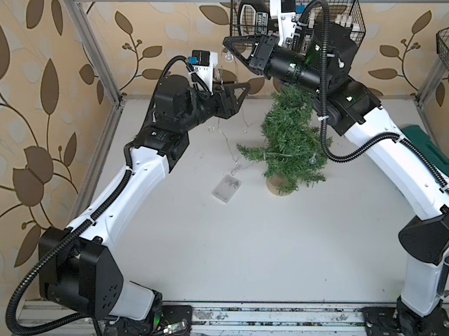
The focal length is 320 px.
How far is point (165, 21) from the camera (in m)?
1.028
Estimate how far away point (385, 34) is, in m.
1.052
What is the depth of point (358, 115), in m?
0.506
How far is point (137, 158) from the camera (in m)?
0.541
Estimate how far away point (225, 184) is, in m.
0.990
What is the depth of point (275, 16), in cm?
56.7
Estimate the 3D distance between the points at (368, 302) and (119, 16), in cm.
107.6
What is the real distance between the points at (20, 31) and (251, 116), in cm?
60.4
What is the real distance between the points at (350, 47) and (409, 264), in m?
0.411
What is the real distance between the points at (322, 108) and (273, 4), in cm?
20.8
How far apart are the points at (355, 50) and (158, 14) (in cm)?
72.9
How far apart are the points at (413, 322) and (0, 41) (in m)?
1.069
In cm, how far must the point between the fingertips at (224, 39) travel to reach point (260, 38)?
7.4
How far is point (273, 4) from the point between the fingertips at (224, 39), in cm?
11.0
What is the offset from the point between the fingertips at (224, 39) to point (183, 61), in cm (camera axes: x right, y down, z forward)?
-9.2, 2.4, 7.5
